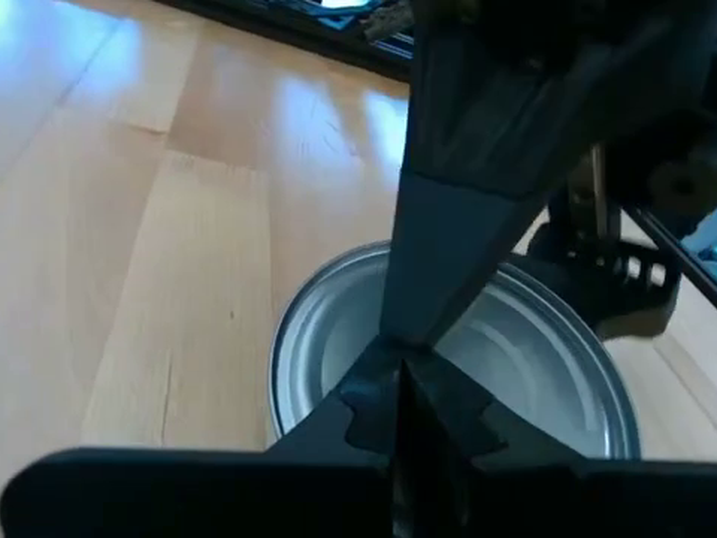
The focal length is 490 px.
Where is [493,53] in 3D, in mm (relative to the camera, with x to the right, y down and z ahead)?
(23, -37, 85)

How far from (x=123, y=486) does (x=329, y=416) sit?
0.118ft

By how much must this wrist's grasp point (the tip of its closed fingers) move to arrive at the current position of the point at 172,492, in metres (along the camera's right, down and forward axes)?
(-0.021, -0.004, -0.075)

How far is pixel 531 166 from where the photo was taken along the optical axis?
0.084 metres

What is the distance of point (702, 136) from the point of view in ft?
0.492

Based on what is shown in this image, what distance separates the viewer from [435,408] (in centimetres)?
7.3

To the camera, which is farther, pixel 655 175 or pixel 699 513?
pixel 655 175

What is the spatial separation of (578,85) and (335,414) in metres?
0.064

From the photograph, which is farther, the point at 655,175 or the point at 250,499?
the point at 655,175

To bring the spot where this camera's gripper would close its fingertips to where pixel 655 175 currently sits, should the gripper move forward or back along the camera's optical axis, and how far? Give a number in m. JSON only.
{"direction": "forward", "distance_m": 0.045}

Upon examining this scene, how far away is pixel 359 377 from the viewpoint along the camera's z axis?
0.082 metres

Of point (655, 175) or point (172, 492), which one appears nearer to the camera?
point (172, 492)

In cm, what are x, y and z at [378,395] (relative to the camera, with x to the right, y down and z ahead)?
(0.3, 2.0, 7.5)

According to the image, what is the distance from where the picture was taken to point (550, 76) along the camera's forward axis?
0.079 meters

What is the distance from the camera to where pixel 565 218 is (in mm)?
153

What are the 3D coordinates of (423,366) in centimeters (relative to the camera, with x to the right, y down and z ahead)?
(1.2, 1.8, 8.8)

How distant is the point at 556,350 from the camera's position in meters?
0.121

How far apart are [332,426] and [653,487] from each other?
3.9 cm

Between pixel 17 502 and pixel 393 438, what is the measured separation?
0.042 meters

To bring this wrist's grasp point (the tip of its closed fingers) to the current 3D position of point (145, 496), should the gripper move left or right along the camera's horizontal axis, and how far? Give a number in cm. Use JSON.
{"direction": "left", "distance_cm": 2.3}

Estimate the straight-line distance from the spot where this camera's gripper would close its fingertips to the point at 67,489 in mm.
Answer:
80

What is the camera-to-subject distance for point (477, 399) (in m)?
0.073

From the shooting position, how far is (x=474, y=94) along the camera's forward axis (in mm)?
85

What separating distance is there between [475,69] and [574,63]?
0.016m

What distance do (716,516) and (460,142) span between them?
0.068 meters
